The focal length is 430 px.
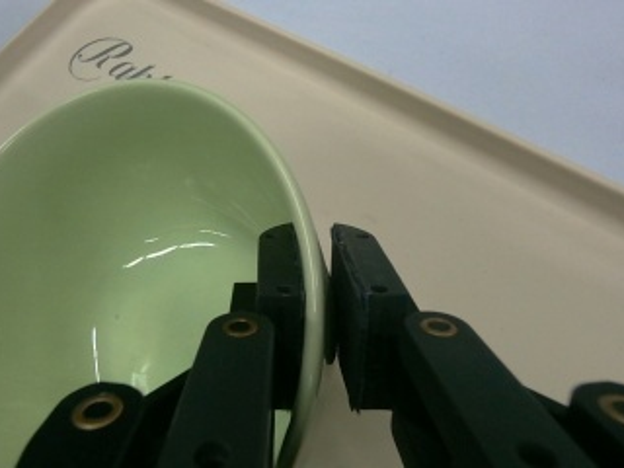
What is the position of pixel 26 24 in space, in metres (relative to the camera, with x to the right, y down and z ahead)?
(-0.168, -0.124, 0.234)

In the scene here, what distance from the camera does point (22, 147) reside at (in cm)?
12.4

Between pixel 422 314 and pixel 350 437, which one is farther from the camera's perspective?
pixel 350 437

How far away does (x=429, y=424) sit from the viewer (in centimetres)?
6.2

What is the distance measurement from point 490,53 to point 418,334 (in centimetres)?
15.3

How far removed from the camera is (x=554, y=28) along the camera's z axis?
0.587ft

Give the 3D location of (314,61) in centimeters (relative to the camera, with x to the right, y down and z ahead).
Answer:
(0.1, -7.4, 18.2)

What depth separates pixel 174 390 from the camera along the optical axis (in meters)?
0.063

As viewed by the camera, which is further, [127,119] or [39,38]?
[39,38]

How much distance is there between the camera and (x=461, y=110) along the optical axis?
0.160m

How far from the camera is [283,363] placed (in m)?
0.075

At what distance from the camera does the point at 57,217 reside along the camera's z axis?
13.8cm

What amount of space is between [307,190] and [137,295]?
0.076 m

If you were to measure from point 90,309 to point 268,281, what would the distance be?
0.352ft

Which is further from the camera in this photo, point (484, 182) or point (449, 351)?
point (484, 182)

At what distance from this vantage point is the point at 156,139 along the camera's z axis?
128mm

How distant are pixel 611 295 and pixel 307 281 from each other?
11.0cm
